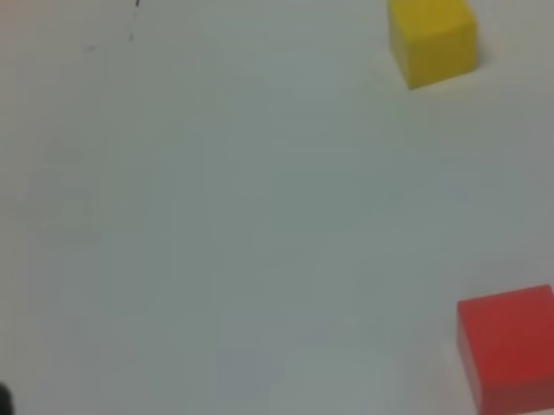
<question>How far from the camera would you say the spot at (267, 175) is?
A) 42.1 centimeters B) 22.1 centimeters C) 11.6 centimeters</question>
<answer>A)</answer>
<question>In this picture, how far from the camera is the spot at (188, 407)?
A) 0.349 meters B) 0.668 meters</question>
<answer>A)</answer>
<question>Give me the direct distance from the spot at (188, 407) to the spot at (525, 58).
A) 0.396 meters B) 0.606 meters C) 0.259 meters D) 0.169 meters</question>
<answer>C)</answer>
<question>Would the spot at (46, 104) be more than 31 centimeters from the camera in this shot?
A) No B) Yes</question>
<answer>B)</answer>
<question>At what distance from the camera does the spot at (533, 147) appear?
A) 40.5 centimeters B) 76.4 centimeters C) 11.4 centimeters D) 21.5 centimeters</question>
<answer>A)</answer>
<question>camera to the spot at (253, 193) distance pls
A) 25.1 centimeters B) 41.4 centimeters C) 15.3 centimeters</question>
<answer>B)</answer>
